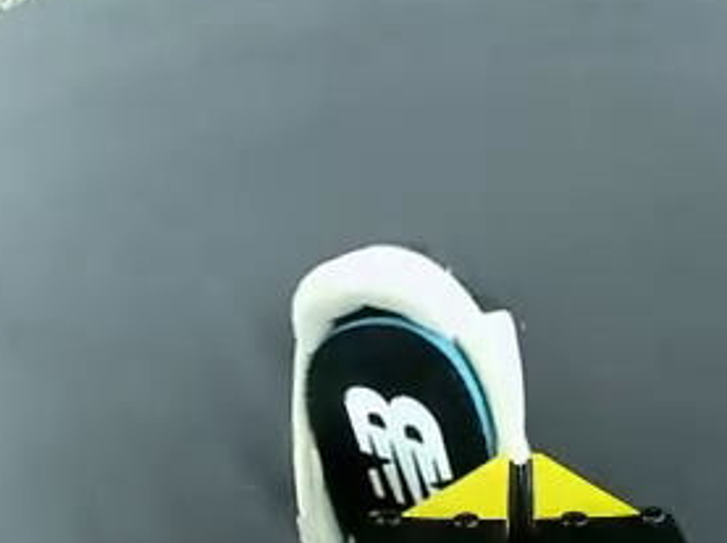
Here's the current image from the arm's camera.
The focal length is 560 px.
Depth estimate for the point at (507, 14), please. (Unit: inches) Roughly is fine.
Roughly 12 in from the viewpoint.

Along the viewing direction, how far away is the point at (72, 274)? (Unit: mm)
Somewhere near 320 mm.

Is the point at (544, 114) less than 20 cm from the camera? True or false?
False.

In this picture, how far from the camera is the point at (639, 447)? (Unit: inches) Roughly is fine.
It's about 9 in away.

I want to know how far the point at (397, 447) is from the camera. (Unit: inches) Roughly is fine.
It's roughly 7 in from the lens.

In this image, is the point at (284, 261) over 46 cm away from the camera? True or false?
False.

